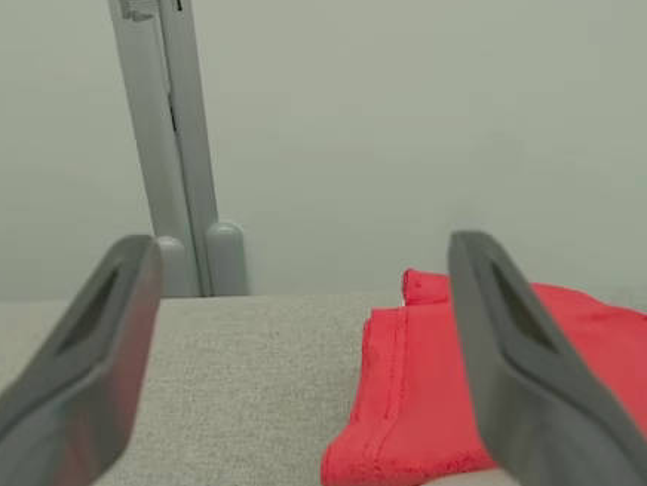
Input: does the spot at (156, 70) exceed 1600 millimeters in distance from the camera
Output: No
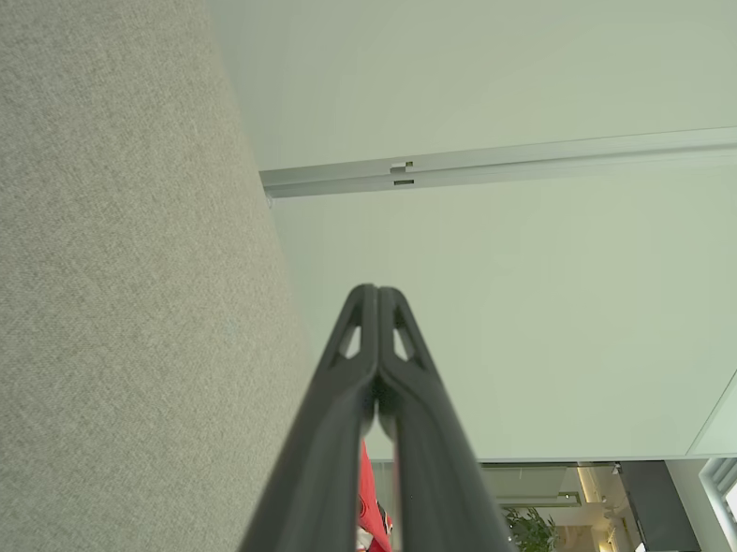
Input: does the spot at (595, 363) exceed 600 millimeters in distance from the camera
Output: Yes
